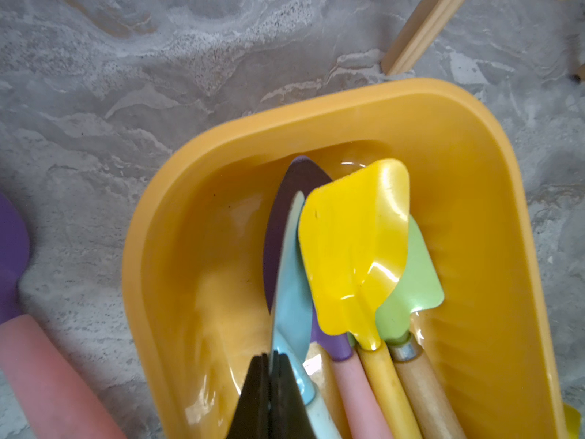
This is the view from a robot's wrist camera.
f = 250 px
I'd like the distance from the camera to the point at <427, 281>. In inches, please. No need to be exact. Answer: 6
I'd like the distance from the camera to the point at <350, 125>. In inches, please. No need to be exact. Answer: 4
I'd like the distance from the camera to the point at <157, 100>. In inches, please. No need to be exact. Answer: 5
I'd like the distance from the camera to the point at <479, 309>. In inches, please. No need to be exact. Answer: 6
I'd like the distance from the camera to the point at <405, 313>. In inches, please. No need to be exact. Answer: 6
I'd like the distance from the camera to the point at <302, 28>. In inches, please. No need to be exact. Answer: 6
